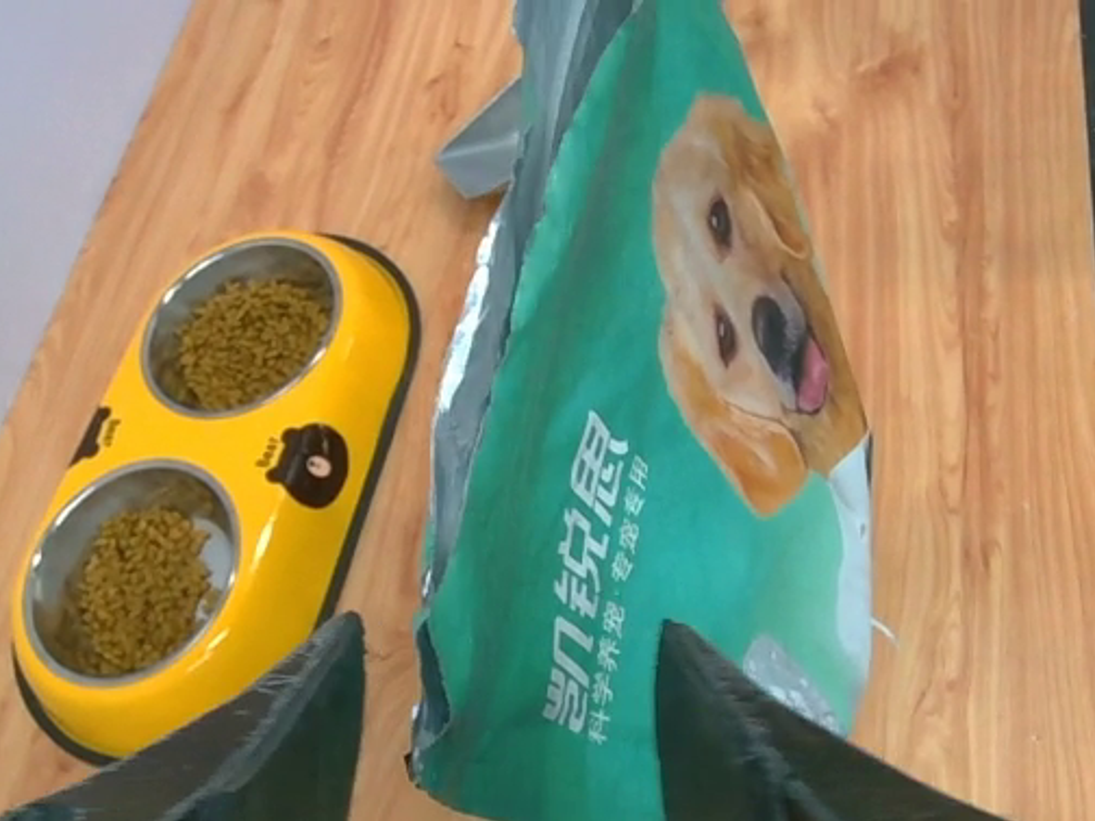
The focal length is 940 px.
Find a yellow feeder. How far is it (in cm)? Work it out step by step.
Pixel: (259, 468)
Edges: (89, 759), (348, 240)
Span in the image = √((348 − 89)² + (759 − 240)²) = 580 px
Actual span ≈ 35.5 cm
Depth = focal length × actual span / span in the image = 940 × 35.5 / 580 = 57.5 cm
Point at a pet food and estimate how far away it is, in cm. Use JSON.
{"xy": [253, 331], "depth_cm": 61.9}
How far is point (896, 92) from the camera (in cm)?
60.7
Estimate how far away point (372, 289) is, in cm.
60.3
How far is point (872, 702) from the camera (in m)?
0.453
